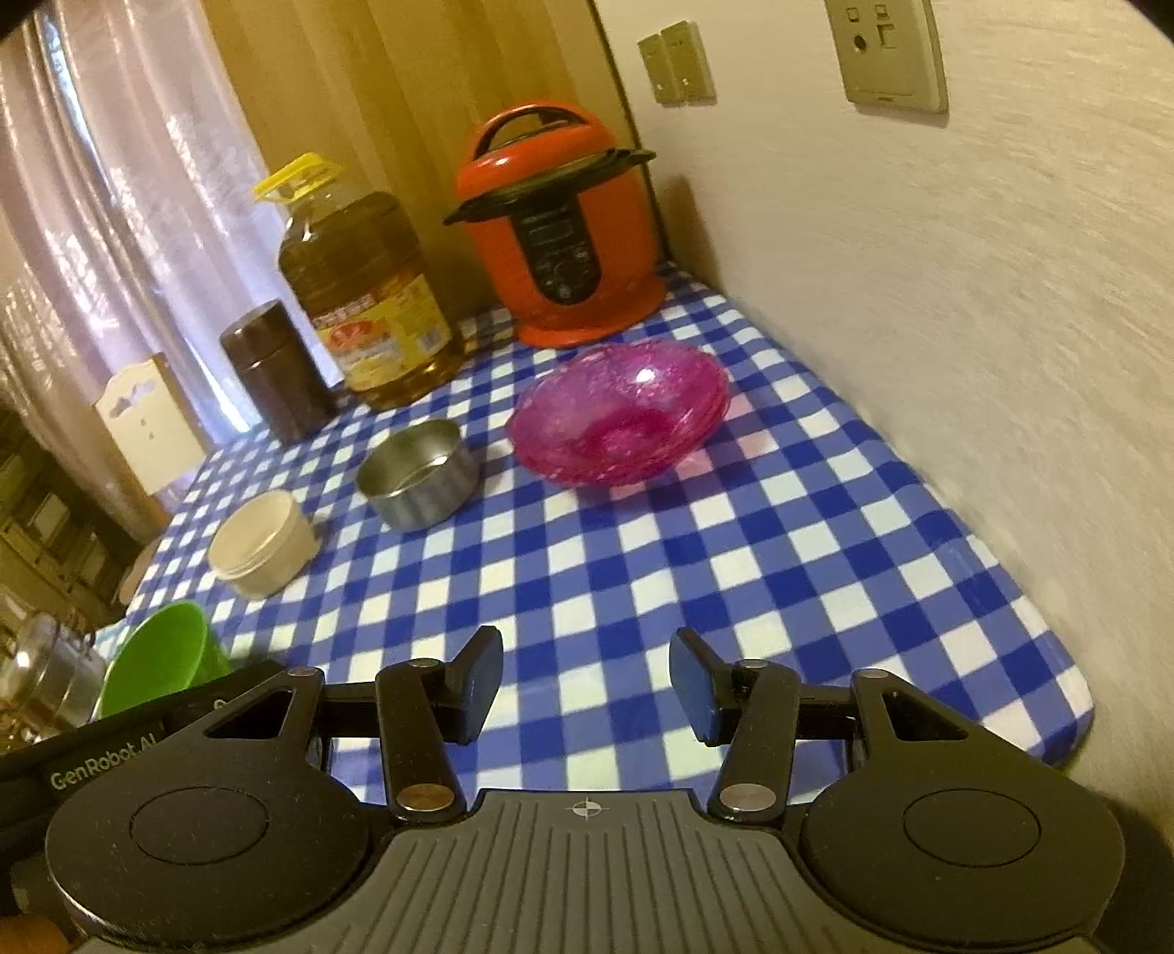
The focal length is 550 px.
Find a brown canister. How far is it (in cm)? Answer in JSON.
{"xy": [271, 359], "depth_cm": 64.6}
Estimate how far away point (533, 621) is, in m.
0.363
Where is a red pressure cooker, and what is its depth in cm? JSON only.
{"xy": [552, 210], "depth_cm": 51.4}
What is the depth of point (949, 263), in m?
0.235
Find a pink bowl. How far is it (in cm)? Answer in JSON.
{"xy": [617, 415], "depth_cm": 48.9}
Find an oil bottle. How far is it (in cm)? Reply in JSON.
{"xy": [352, 266], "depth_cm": 55.1}
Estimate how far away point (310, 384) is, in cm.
70.4
